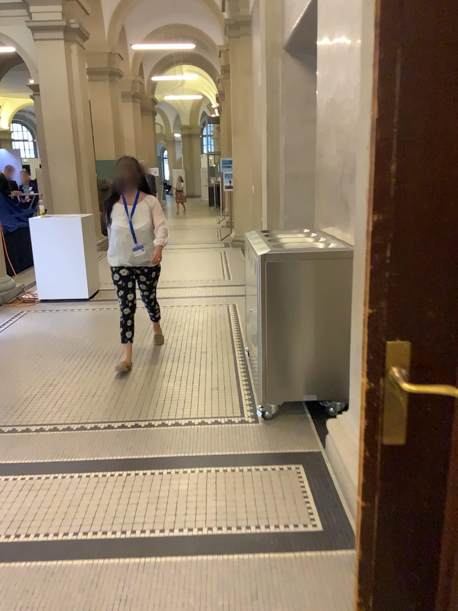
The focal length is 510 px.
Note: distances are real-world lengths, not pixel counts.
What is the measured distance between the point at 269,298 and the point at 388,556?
170 centimetres

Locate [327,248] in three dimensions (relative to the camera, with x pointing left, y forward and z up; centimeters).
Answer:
(-55, 282, 28)

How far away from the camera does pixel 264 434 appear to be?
2.88 metres

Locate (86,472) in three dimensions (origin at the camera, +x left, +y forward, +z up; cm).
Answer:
(71, 255, -87)

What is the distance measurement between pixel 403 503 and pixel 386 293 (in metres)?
0.47

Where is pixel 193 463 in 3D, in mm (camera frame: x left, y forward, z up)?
(180, 2621, -847)

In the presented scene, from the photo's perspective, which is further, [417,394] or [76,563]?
[76,563]

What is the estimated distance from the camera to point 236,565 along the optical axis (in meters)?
1.93

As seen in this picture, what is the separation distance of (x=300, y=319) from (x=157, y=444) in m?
1.05

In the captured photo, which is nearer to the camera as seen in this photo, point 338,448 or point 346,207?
point 338,448

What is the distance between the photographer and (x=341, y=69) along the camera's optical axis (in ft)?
9.75

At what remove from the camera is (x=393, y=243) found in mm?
1021

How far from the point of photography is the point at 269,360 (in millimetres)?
2846

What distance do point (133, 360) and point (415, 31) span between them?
11.3ft

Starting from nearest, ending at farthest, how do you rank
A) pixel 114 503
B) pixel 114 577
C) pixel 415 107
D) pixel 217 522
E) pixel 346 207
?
1. pixel 415 107
2. pixel 114 577
3. pixel 217 522
4. pixel 114 503
5. pixel 346 207

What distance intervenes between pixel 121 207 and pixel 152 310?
0.82 meters

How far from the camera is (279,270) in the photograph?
2.80m

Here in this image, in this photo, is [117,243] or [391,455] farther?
[117,243]

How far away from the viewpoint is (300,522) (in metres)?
2.12

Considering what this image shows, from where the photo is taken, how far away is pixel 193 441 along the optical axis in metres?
2.82

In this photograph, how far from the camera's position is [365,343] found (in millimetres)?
1127

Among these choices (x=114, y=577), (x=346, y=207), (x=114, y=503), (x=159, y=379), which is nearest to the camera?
(x=114, y=577)

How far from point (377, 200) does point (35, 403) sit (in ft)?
9.71
